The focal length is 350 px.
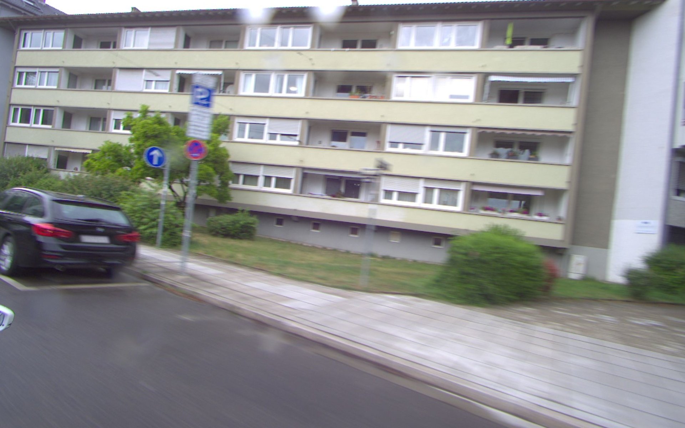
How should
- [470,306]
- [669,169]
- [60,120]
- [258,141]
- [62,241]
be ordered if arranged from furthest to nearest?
1. [60,120]
2. [258,141]
3. [669,169]
4. [470,306]
5. [62,241]

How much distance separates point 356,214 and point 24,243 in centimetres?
1518

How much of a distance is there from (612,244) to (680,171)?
3.99 m

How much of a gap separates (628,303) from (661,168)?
27.5ft

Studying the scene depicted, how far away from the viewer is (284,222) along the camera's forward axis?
21321mm

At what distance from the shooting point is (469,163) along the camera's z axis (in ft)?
59.8

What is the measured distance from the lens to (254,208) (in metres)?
21.0

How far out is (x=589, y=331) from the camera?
6581 mm

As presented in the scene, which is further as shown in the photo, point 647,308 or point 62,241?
point 647,308

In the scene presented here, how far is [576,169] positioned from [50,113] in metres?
37.2

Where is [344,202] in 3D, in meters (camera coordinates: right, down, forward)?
(0.03, -1.15, 19.74)

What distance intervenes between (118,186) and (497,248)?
1295 cm

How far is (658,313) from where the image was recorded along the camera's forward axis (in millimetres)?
9543

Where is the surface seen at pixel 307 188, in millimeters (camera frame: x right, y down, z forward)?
(-2296, -2101, 21771)

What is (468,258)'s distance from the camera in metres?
8.40

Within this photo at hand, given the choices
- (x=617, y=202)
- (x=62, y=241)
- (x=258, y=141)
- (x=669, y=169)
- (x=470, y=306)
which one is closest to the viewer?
(x=62, y=241)

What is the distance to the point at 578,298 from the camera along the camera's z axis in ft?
33.7

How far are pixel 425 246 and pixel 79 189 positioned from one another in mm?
16156

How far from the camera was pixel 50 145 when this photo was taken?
25.1 m

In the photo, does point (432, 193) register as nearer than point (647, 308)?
No

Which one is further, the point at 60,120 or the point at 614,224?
the point at 60,120

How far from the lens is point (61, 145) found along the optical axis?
24.8 metres

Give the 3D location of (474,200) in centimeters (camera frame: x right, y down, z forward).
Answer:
(719, -120, 1945)
